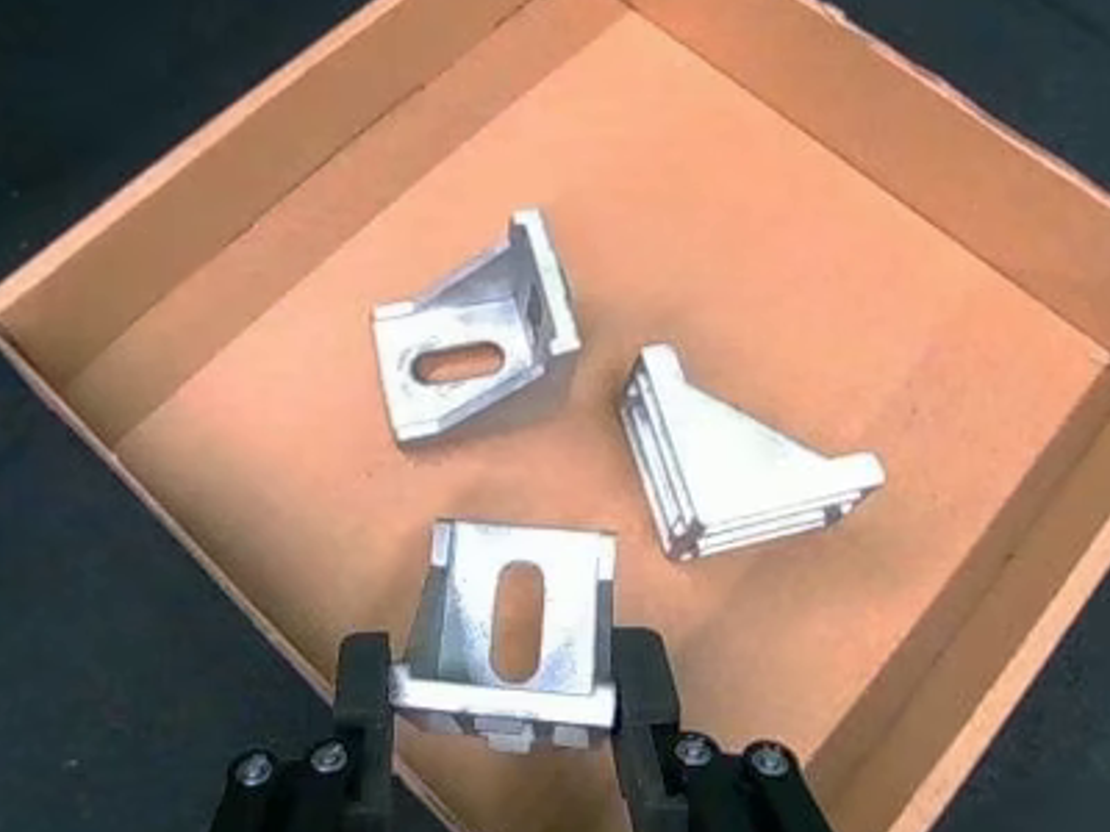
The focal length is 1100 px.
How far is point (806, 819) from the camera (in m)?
0.126
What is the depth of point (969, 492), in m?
0.254
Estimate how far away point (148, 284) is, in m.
0.263
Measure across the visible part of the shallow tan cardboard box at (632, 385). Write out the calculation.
Physical size: about 20.0 cm
Endpoints: (226, 113), (1042, 661)
Apparent size = sqrt((1042 - 226)^2 + (661 - 113)^2) = 983 px
